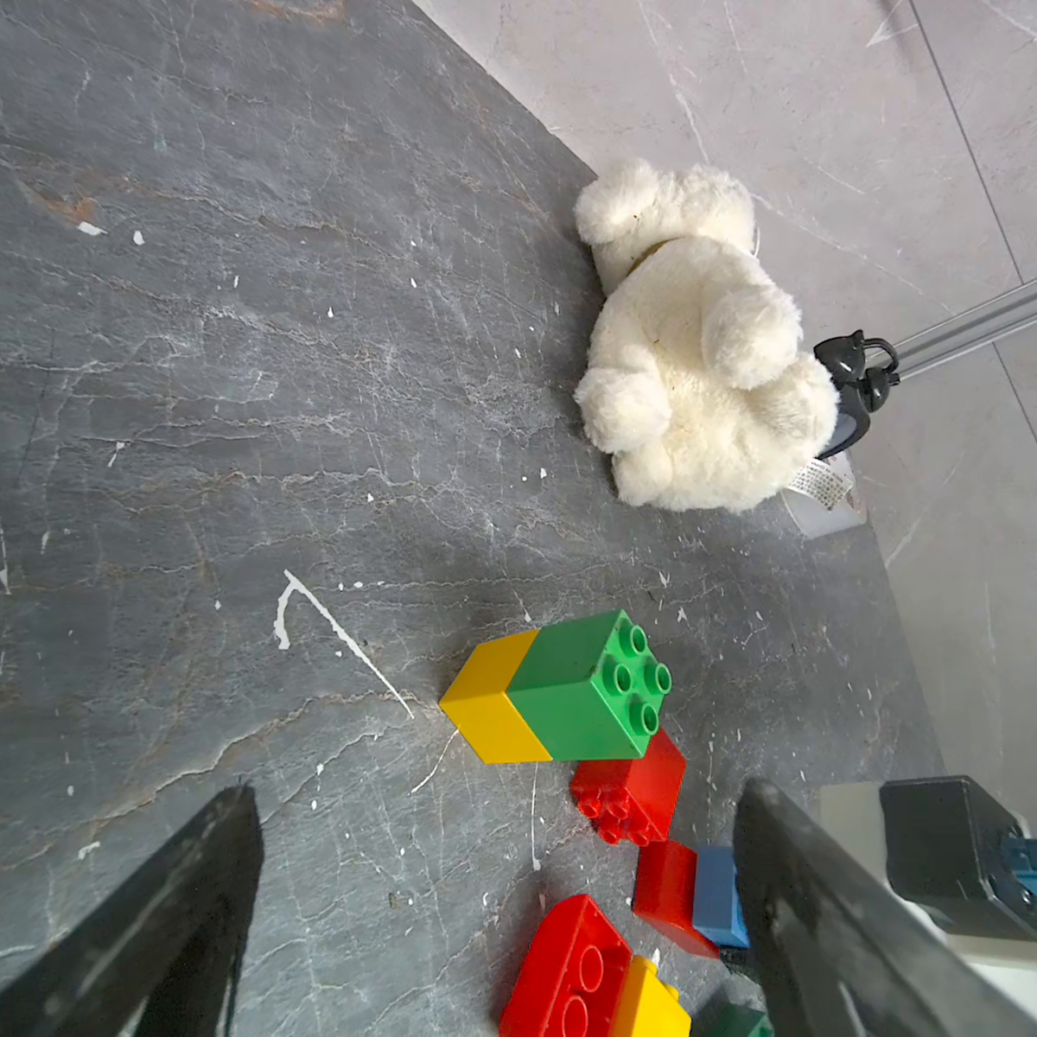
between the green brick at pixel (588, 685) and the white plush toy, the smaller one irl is the green brick.
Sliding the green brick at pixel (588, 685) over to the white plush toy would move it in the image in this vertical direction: up.
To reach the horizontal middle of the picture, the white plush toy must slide left.
